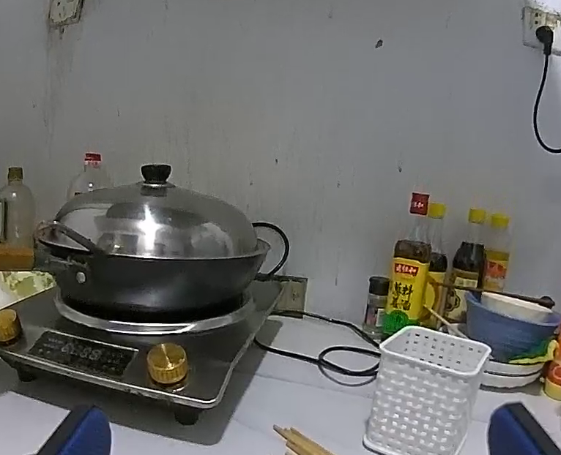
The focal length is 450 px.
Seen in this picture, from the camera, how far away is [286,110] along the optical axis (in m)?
0.837

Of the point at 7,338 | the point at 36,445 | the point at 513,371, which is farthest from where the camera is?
the point at 513,371

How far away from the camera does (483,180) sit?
0.799 metres

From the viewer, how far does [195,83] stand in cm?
85.4

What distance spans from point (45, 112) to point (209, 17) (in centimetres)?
42.5

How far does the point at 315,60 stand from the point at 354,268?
1.338ft

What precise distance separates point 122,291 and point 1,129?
741 millimetres

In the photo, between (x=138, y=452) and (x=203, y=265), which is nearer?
(x=138, y=452)

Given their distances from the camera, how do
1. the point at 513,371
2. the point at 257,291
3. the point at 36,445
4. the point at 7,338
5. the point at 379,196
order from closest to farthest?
the point at 36,445 → the point at 7,338 → the point at 513,371 → the point at 257,291 → the point at 379,196

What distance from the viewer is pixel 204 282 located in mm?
510

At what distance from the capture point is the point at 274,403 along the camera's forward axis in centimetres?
52.2

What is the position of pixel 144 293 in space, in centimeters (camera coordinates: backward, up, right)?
(-48.3, -7.2, -15.2)

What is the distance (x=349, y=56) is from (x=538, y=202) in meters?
0.466

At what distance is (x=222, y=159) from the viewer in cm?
86.3

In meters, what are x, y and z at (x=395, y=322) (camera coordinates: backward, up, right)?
(-0.726, -0.159, 0.192)

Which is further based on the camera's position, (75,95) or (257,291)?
(75,95)

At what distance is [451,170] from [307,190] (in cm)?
27.8

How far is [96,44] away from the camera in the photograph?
0.871 m

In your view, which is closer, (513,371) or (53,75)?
(513,371)

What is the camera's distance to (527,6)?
744mm

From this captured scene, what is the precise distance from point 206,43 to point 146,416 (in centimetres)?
69.5

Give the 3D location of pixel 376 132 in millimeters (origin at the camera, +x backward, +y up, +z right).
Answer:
(-819, 180, 179)

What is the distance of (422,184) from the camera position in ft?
2.682
